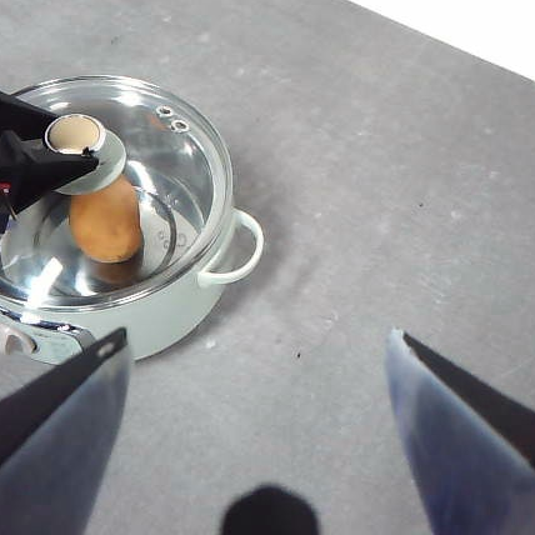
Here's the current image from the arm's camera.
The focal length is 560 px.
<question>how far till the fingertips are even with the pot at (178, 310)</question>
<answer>29.7 cm</answer>
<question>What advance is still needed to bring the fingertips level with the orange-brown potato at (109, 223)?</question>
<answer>34.2 cm</answer>
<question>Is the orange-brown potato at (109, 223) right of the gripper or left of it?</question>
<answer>Left</answer>
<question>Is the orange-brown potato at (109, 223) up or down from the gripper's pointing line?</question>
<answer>Down</answer>
